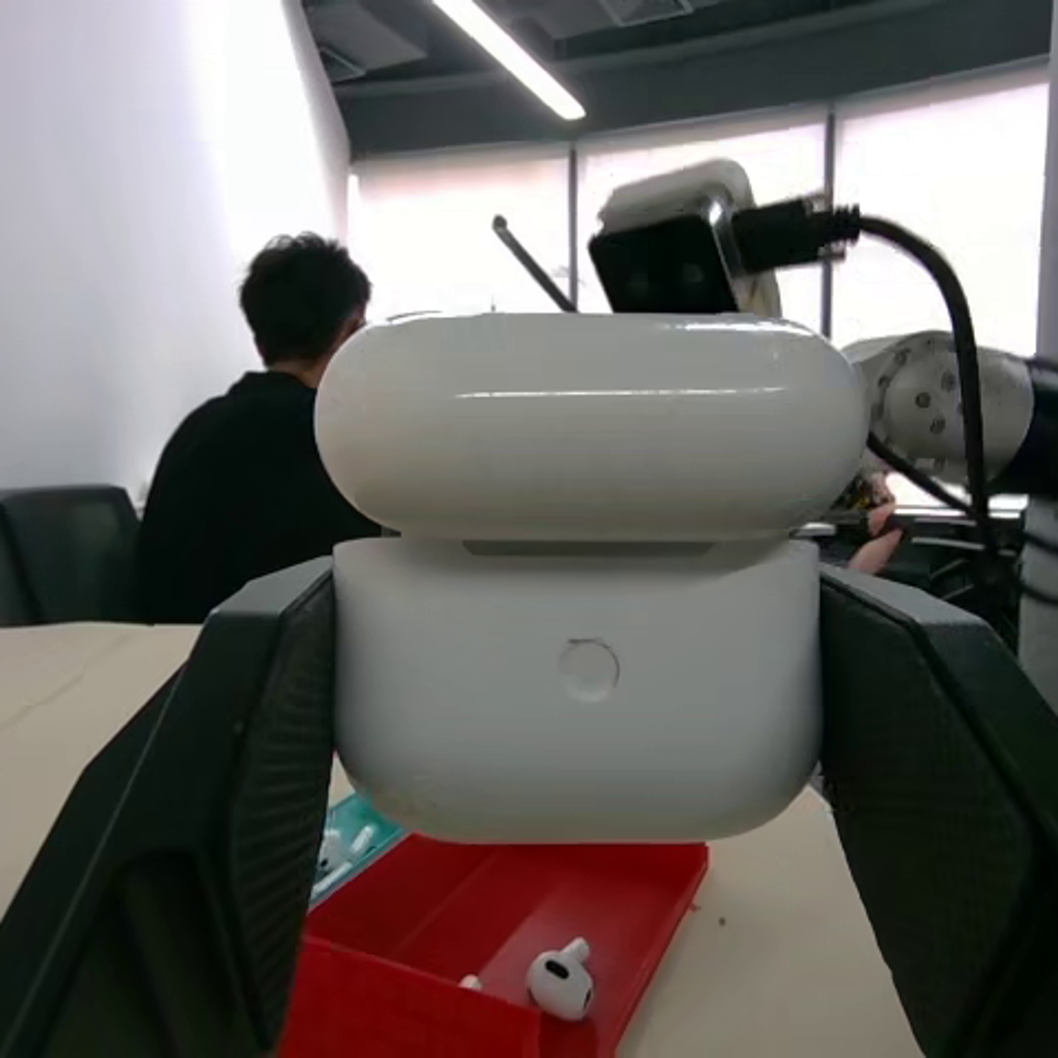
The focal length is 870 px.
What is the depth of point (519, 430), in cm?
8.0
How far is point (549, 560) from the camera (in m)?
0.088
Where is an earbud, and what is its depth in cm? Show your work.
Position in the image: (558, 981)
Edges: (527, 979), (591, 979)
Apparent size = 591 − 527 = 64 px
Actual size ≈ 1.8 cm
Depth = focal length × actual size / apparent size = 870 × 1.8 / 64 = 24.5 cm
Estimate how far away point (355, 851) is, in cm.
33.5
